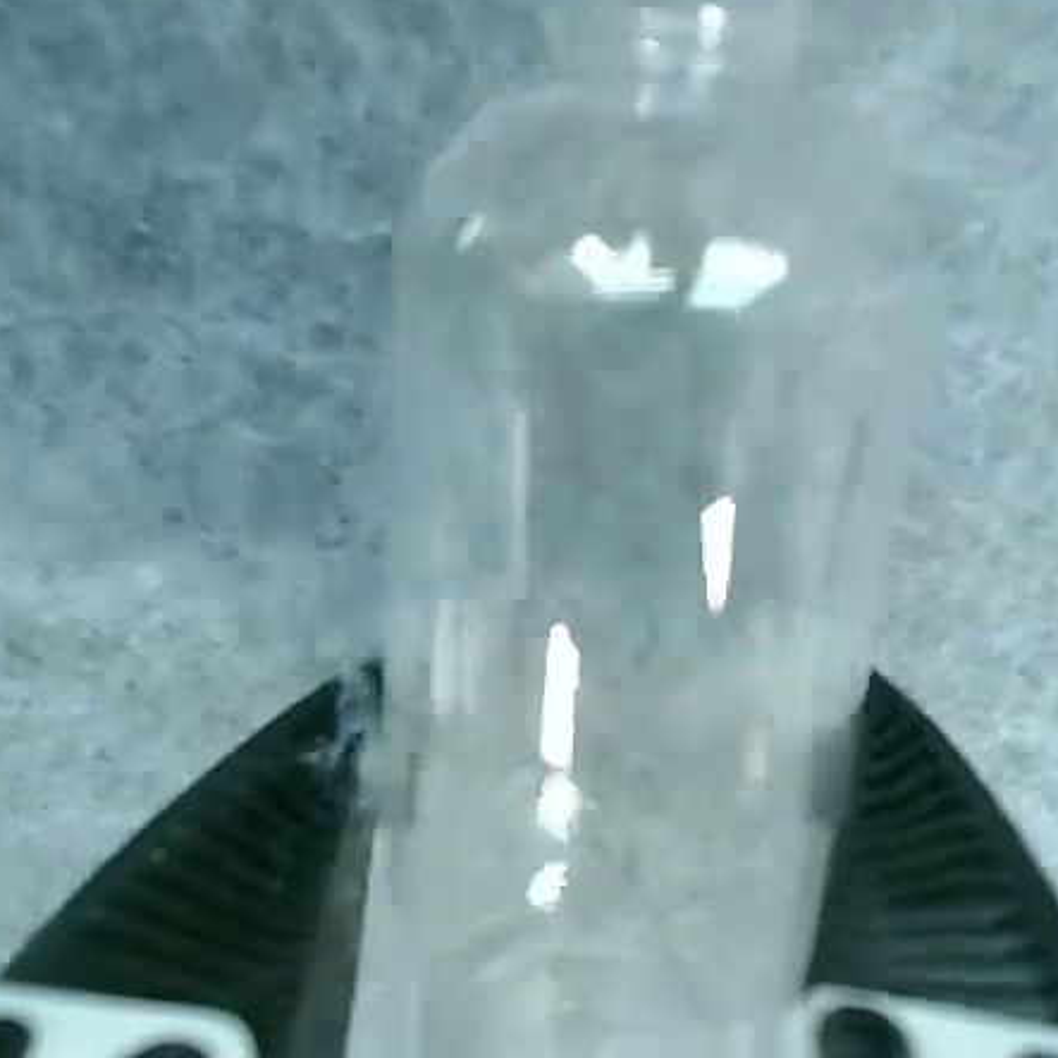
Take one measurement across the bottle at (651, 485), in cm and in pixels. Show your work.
Real size: about 5.7 cm
Opposite edges: (393, 473), (893, 498)
Size in the image = sqrt((893 - 393)^2 + (498 - 473)^2) = 501 px
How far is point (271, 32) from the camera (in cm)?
10.5
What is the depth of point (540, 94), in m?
0.11
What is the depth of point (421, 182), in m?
0.11
